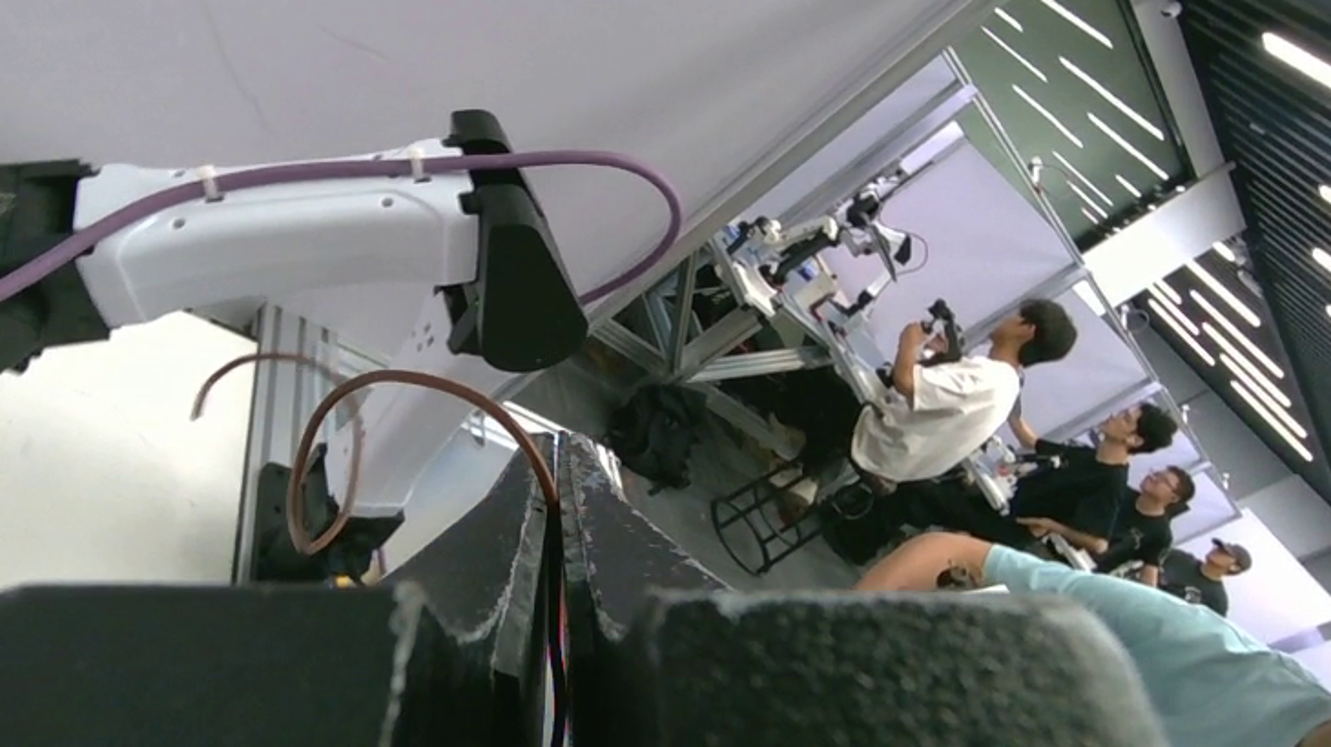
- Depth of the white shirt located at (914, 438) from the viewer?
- 291cm
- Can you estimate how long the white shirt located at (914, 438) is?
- 62cm
